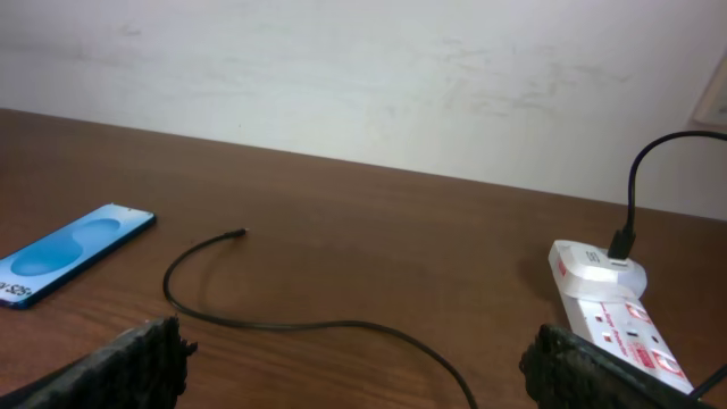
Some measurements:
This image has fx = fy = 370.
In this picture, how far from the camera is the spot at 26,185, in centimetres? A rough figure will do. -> Around 49 cm.
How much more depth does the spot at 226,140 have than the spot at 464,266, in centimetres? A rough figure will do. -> 27 cm.
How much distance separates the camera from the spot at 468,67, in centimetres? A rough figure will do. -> Approximately 54 cm.
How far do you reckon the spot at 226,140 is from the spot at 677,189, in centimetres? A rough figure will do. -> It's about 75 cm.
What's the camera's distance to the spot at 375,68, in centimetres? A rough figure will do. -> The spot at 375,68 sits about 57 cm away.
